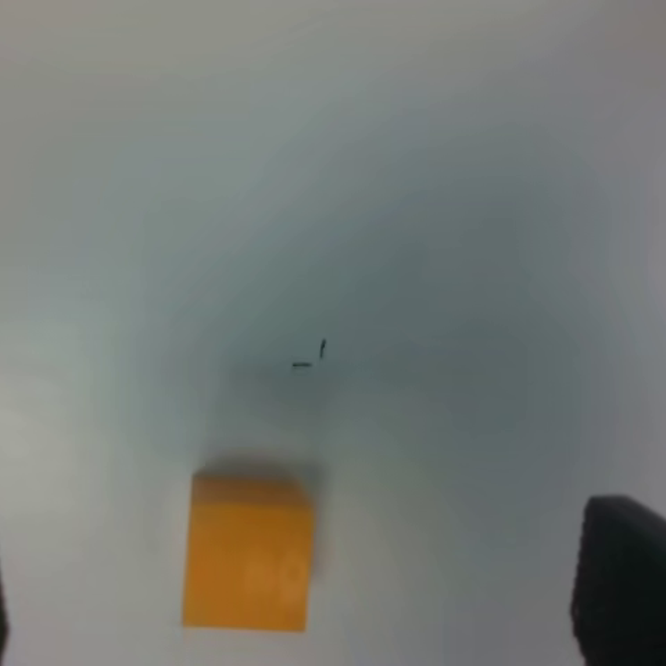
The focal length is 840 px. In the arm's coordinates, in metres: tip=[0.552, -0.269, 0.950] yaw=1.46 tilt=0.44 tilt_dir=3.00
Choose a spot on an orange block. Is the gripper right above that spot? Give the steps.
Orange block: pixel (251, 530)
Going straight down, the gripper lands at: (232, 435)
Offset right in the picture ~ 0.005 m
Offset up in the picture ~ -0.028 m
Picture right, in the arm's axes = (cos(yaw), sin(yaw)) = (cos(1.46), sin(1.46)) = (0.111, 0.994)
Picture up, in the arm's axes = (-sin(yaw), cos(yaw)) = (-0.994, 0.111)
Move = offset right * picture right + offset up * picture up = 0.005 * (0.111, 0.994) + (-0.028) * (-0.994, 0.111) = (0.028, 0.002) m
New position = tip + move = (0.552, -0.269) + (0.028, 0.002) = (0.580, -0.267) m
Length of the move = sqrt(0.028**2 + 0.002**2) = 0.028 m
Lined up (within 0.02 m)? 0.028 >= 0.02, so no
